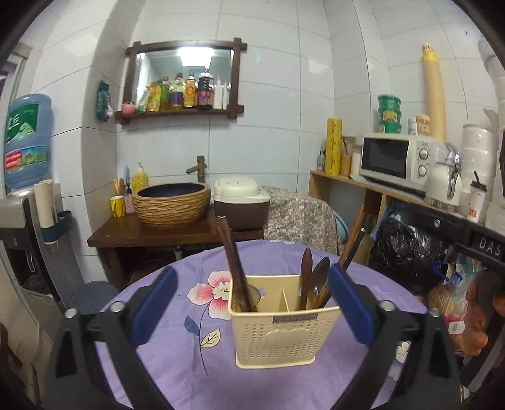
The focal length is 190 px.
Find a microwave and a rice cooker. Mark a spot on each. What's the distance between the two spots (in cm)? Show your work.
Microwave: at (398, 160), depth ~ 68.8 cm
Rice cooker: at (239, 200), depth ~ 70.8 cm
Offset across the image ~ 75.3 cm
Depth offset = 70.8 - 68.8 = 2.0 cm
Total distance = sqrt(offset across the image**2 + depth offset**2) = sqrt(75.3**2 + 2.0**2) = 75.3 cm
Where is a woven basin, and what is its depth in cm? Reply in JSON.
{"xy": [167, 205], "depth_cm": 69.7}
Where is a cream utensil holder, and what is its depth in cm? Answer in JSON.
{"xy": [277, 336], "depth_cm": 20.3}
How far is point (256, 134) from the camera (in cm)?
113.2
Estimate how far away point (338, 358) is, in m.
0.241
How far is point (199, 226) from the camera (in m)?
0.801
